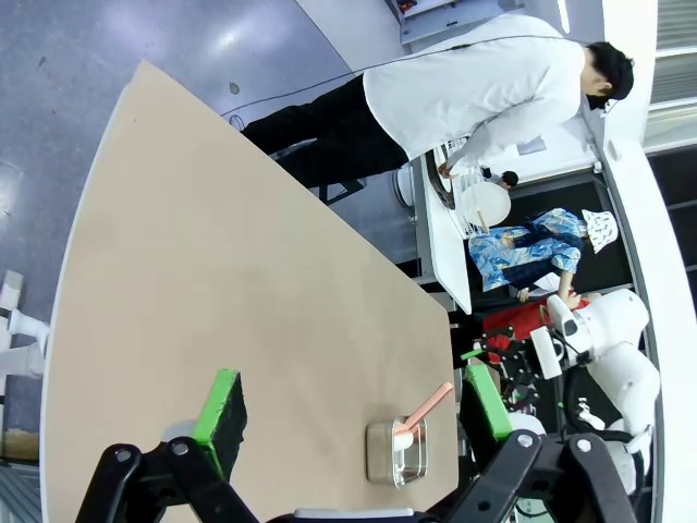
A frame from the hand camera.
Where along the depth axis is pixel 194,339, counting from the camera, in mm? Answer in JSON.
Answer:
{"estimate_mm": 369}
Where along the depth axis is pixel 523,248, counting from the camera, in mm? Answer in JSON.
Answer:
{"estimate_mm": 2004}
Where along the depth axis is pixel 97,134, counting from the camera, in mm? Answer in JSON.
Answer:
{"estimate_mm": 1075}
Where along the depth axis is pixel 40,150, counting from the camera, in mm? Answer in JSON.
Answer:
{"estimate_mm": 886}
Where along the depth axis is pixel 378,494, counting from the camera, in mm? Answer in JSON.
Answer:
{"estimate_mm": 633}
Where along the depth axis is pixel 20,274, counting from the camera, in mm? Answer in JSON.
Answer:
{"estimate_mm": 789}
